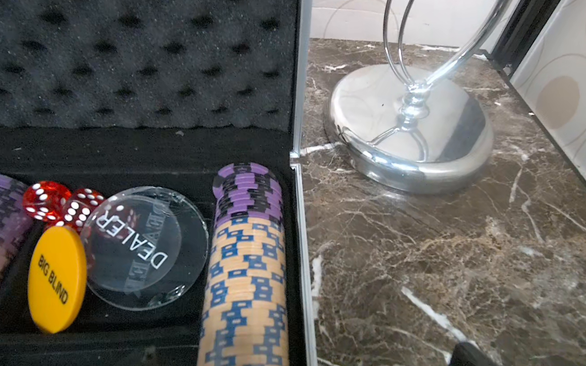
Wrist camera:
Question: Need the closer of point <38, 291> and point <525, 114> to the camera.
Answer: Point <38, 291>.

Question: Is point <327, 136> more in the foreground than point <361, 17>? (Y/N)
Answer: Y.

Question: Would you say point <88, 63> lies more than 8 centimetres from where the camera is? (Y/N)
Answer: Y.

